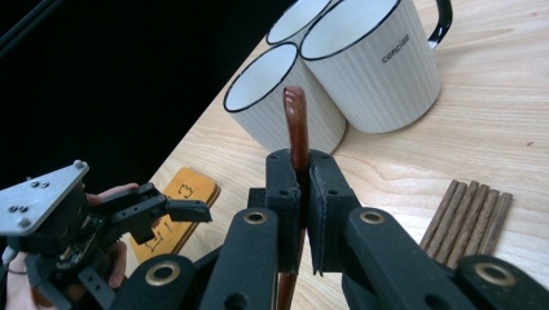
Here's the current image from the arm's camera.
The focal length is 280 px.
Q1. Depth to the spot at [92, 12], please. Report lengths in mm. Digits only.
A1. 1094

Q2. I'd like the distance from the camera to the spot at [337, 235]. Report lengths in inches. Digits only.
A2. 3.1

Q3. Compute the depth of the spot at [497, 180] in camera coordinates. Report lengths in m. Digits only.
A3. 0.170

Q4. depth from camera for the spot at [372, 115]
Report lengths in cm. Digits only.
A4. 22.9

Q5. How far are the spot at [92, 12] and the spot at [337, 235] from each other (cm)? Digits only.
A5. 137.9

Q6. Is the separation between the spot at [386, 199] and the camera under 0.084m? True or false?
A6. false

